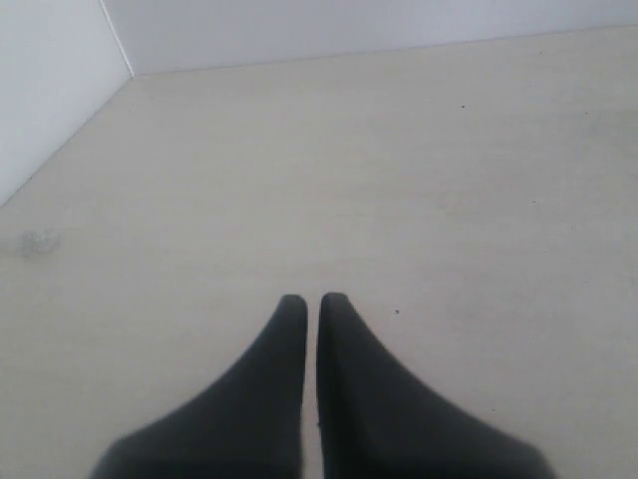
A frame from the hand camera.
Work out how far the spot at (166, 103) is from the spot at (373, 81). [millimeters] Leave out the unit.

269

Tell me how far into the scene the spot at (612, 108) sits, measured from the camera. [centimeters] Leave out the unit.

43.0

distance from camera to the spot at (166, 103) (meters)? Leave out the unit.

0.639

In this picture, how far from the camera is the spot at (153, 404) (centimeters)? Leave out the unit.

28.8

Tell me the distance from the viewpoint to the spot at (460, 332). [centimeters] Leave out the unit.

28.5

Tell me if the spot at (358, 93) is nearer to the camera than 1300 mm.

Yes.

